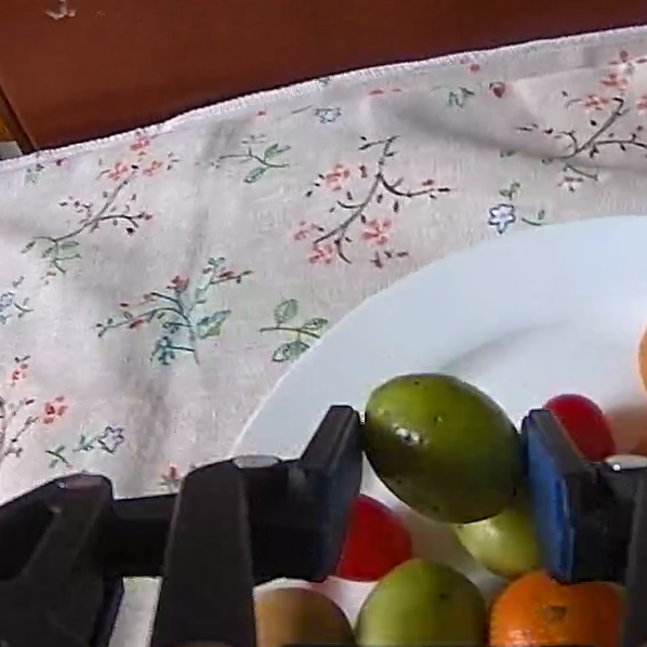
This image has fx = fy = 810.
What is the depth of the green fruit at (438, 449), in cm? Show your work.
True span ~ 2.3 cm
Edge pixels: (394, 494), (489, 399)
Apparent span = sqrt((489 - 394)**2 + (494 - 399)**2) = 134 px
Distance from the camera = focal length * true span / apparent span = 810 * 2.3 / 134 = 13.9 cm
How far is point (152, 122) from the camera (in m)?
0.36
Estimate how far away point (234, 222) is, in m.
0.29
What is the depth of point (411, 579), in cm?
15.7
